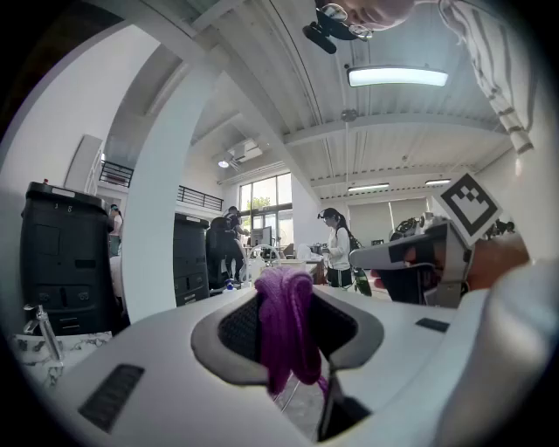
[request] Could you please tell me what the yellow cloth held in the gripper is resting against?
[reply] The cloth is actually purple, not yellow.
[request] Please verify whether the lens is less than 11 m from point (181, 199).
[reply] Yes.
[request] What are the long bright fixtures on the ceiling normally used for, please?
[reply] Lighting the room.
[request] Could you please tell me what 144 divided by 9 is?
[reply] It is 16.
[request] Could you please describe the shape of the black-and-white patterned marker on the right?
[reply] The marker is square and appears tilted like a diamond.
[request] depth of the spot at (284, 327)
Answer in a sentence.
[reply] It's 0.07 m away.
